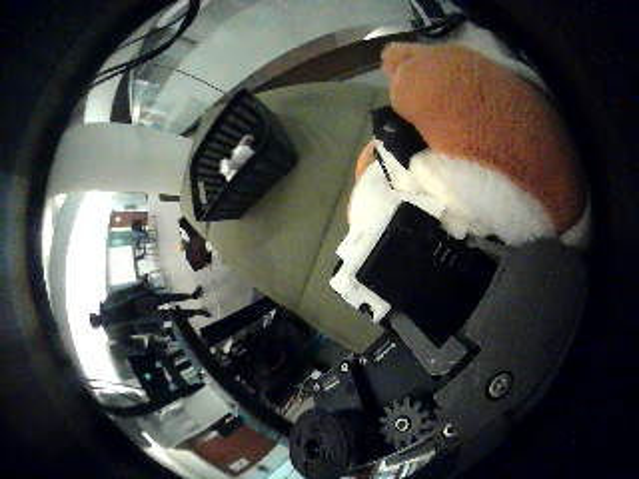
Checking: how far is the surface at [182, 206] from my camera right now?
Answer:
81.8 cm.
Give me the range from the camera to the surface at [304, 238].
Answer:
39.9 cm.
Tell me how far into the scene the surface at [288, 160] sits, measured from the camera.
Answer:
34.7 cm.
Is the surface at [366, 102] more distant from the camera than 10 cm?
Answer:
Yes.
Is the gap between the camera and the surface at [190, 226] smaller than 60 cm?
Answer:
No.
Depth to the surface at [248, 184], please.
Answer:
35.1 cm.
